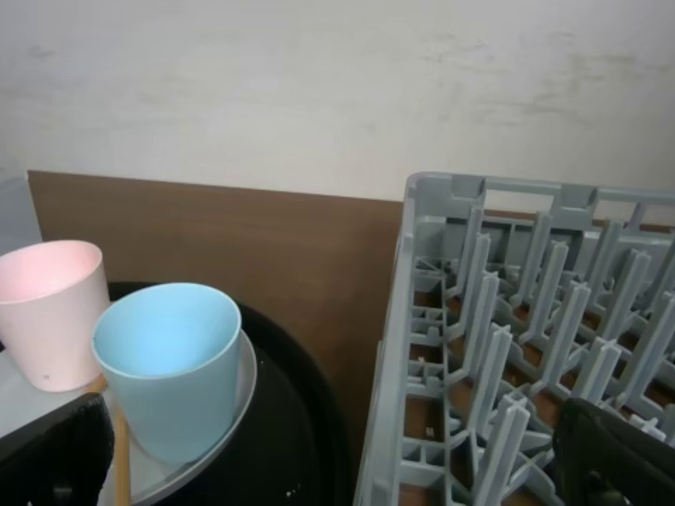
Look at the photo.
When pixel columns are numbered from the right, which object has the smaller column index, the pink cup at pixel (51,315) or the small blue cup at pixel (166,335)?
the small blue cup
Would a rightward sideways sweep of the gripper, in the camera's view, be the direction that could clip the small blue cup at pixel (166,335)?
no
